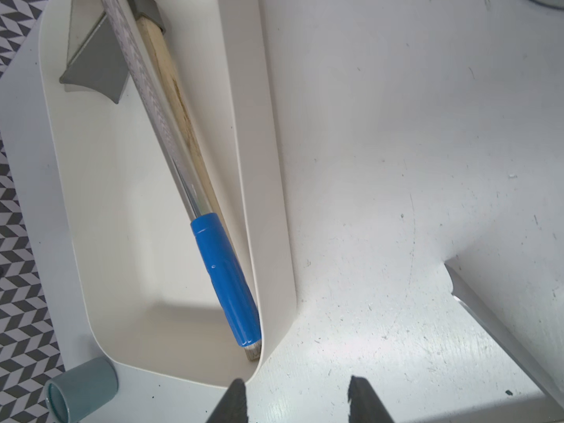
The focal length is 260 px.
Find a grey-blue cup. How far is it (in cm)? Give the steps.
Pixel: (83, 389)
Endpoints: (70, 369), (93, 411)
Apparent size = √((93 − 70)² + (411 − 369)²) = 48 px
Actual size ≈ 7.1 cm
Distance = focal length × actual size ÷ apparent size = 260 × 7.1 ÷ 48 = 38.5 cm
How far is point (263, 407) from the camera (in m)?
0.297
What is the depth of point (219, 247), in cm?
21.9
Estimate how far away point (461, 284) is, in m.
0.193
